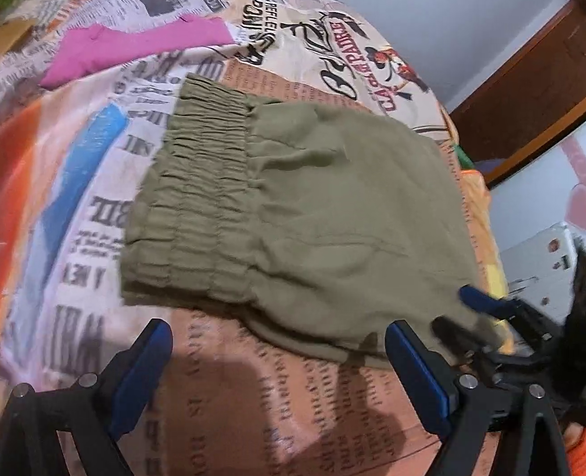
From this vantage point, how far off is the spot at [461, 275]?
Answer: 23.6 centimeters
What's the z-distance of the spot at [195, 349] from the camera?
Answer: 10.6 centimeters
Is it the spot at [372, 153] or the spot at [323, 250] that's farther from the camera?
Answer: the spot at [372, 153]
Find the distance between the spot at [70, 124] and the camera.
Answer: 16.7 centimeters
